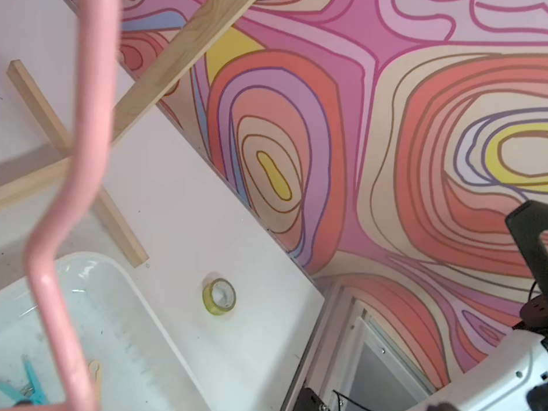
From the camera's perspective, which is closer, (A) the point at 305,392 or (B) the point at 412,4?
(B) the point at 412,4

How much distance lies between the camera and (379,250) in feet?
2.174

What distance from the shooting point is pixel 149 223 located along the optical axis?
1.688 feet

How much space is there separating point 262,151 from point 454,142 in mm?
279

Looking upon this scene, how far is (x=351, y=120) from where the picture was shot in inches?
22.43

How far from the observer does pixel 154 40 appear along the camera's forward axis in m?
0.645

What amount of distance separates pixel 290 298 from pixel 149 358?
0.881 feet

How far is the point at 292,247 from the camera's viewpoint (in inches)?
28.92

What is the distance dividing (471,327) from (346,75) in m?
0.428

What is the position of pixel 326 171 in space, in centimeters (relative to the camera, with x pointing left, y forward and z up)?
(-7.8, 62.7, 5.1)

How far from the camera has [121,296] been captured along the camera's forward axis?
1.309ft

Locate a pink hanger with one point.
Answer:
(99, 43)

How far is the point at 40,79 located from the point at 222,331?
0.407 metres

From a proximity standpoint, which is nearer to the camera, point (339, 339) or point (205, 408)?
point (205, 408)

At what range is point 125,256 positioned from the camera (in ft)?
1.553

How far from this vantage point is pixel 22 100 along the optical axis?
18.46 inches

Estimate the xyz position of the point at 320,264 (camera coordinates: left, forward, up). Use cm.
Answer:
(-8.0, 72.6, -10.0)
